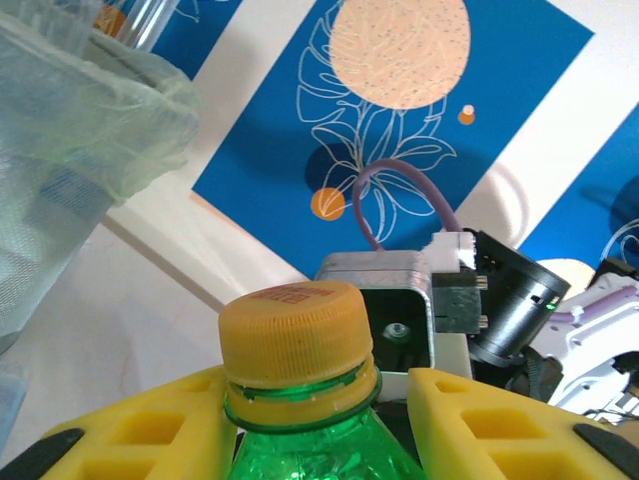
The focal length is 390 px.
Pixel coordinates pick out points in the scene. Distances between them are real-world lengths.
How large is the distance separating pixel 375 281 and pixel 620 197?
2.097 ft

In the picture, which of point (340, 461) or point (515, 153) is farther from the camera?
point (515, 153)

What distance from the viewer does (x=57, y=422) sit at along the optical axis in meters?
0.337

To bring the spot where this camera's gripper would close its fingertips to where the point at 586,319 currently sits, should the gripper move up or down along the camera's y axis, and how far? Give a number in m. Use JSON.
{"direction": "down", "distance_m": 0.033}

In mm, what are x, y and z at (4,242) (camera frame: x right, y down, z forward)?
(-201, 2, 247)

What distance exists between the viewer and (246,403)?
72 mm

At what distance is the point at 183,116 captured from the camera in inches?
10.74

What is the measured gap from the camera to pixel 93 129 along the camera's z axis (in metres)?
0.221

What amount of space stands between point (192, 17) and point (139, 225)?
39.7 cm

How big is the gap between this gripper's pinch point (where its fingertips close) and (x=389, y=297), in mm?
44

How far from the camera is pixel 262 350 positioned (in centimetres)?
6.9

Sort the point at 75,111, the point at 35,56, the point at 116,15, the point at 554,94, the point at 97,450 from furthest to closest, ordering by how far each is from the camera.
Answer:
the point at 116,15 > the point at 554,94 > the point at 75,111 > the point at 35,56 > the point at 97,450

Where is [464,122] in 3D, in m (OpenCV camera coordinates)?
(0.229, -0.184, 0.618)

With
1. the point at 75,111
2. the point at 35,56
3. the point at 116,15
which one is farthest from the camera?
the point at 116,15

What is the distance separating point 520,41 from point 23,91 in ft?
2.124

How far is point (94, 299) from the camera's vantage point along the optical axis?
50.4 centimetres

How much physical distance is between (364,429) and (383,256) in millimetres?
72

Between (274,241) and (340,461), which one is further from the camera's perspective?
(274,241)

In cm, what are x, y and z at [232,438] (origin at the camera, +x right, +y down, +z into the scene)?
(-1.8, 4.1, 8.0)

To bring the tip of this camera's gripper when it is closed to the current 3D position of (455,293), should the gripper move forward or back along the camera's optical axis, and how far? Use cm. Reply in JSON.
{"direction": "forward", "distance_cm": 3.9}

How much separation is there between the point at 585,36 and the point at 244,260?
0.655 metres

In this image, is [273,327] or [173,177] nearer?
[273,327]

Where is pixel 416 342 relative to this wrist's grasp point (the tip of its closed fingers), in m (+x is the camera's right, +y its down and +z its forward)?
(0.032, 0.001, 0.044)

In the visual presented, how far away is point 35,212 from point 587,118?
696 mm

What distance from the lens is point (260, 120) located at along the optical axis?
2.327 ft

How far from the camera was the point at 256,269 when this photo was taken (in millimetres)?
742

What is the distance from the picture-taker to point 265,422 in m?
0.070
